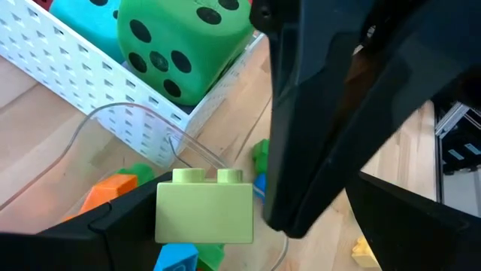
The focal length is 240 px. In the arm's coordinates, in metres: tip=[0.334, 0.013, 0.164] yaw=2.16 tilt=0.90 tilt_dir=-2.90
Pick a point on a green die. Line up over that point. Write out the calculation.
Green die: at (180, 45)
Spot straight below the gripper: (265, 180)
Error right in the picture ≈ -0.043 m
Error up in the picture ≈ 0.092 m
Picture right, in the arm's axes = (cos(yaw), sin(yaw)) = (cos(2.16), sin(2.16)) = (-0.556, 0.831)
Picture up, in the arm's axes = (-sin(yaw), cos(yaw)) = (-0.831, -0.556)
Move = error right × picture right + error up × picture up = -0.043 × (-0.556, 0.831) + 0.092 × (-0.831, -0.556) = (-0.053, -0.087) m
Goal = tip + move = (0.334, 0.013) + (-0.053, -0.087) = (0.281, -0.074) m
Length of the move = √((-0.053)² + (-0.087)²) = 0.102 m
Lined up already (within 0.02 m)? 0.102 ≥ 0.02, so no
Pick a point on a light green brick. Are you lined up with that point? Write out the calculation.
Light green brick: at (204, 214)
Spot straight below the gripper: (265, 180)
Error right in the picture ≈ -0.029 m
Error up in the picture ≈ -0.019 m
Picture right, in the arm's axes = (cos(yaw), sin(yaw)) = (cos(2.16), sin(2.16)) = (-0.556, 0.831)
Picture up, in the arm's axes = (-sin(yaw), cos(yaw)) = (-0.831, -0.556)
Move = error right × picture right + error up × picture up = -0.029 × (-0.556, 0.831) + (-0.019) × (-0.831, -0.556) = (0.032, -0.014) m
Goal = tip + move = (0.334, 0.013) + (0.032, -0.014) = (0.366, -0.001) m
Length of the move = √(0.032² + (-0.014)²) = 0.035 m
Lined up (within 0.02 m)? 0.035 ≥ 0.02, so no
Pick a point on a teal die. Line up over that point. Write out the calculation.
Teal die: at (83, 15)
Spot straight below the gripper: (265, 180)
Error right in the picture ≈ -0.128 m
Error up in the picture ≈ 0.165 m
Picture right, in the arm's axes = (cos(yaw), sin(yaw)) = (cos(2.16), sin(2.16)) = (-0.556, 0.831)
Picture up, in the arm's axes = (-sin(yaw), cos(yaw)) = (-0.831, -0.556)
Move = error right × picture right + error up × picture up = -0.128 × (-0.556, 0.831) + 0.165 × (-0.831, -0.556) = (-0.066, -0.198) m
Goal = tip + move = (0.334, 0.013) + (-0.066, -0.198) = (0.268, -0.185) m
Length of the move = √((-0.066)² + (-0.198)²) = 0.209 m
Lined up already (within 0.02 m)? 0.209 ≥ 0.02, so no
